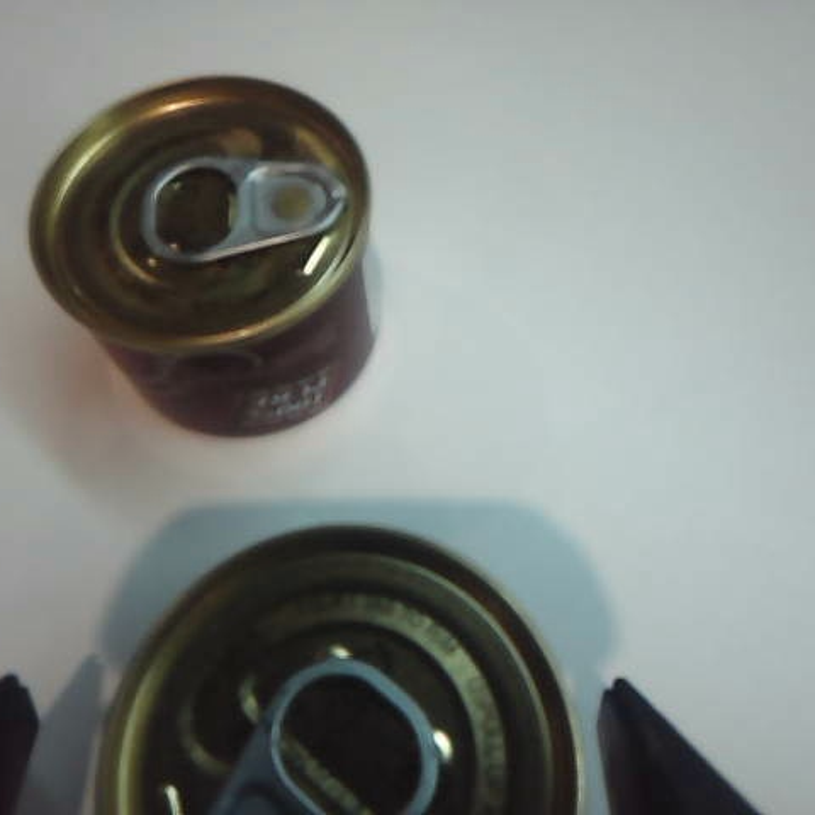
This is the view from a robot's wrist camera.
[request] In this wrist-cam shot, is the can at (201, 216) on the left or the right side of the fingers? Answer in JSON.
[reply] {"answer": "left"}
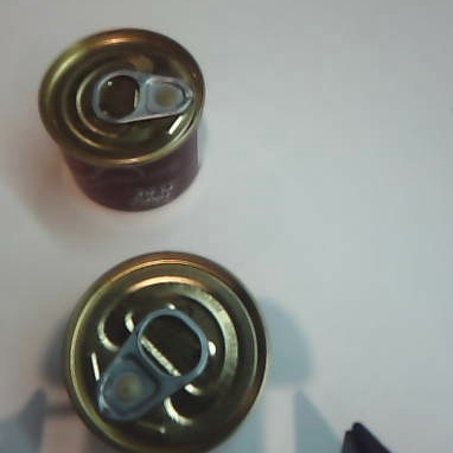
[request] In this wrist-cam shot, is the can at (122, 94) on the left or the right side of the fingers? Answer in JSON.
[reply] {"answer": "left"}
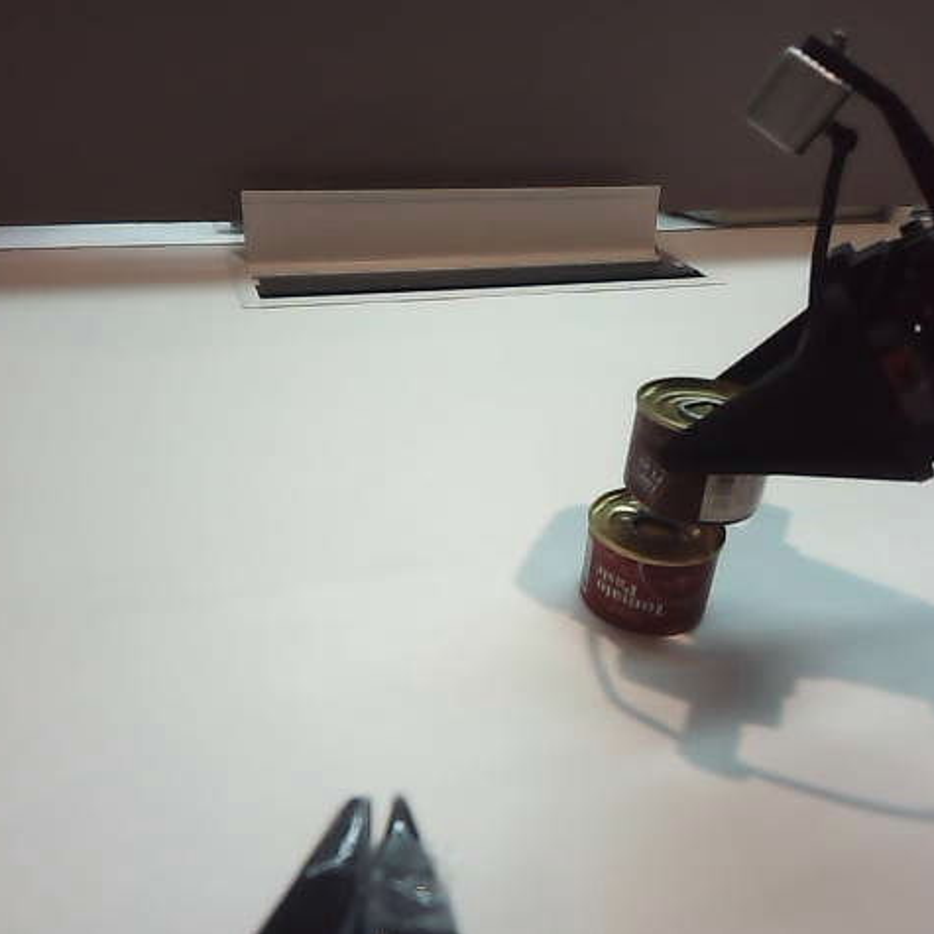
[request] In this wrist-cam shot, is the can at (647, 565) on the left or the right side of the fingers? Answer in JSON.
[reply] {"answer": "right"}
